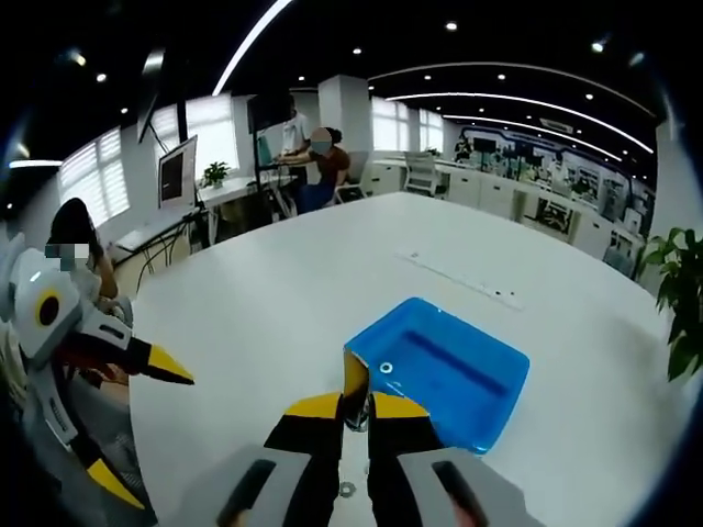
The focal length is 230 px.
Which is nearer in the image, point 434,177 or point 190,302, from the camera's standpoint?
point 190,302

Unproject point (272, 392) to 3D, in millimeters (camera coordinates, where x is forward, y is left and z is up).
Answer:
(228, 92, -130)

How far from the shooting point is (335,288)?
0.40m

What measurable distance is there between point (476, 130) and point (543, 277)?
550.6 centimetres

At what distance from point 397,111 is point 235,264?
5.09m

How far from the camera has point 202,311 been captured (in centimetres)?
34.8

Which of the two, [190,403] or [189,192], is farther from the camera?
[189,192]

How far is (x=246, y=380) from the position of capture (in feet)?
0.78

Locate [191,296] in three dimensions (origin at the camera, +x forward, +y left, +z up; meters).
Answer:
(0.383, 0.328, -0.039)

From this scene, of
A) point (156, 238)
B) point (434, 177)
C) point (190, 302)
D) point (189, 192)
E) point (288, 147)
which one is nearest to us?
point (190, 302)

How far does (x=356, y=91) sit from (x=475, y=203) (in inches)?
114.01

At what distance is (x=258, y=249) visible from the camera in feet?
1.80

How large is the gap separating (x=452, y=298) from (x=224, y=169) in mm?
2908

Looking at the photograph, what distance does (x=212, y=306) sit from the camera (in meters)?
0.36

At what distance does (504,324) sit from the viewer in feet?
0.98

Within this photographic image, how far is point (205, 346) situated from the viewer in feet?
0.92

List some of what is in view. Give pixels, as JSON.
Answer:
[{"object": "small ring", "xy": [385, 367]}]

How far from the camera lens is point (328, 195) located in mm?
1937
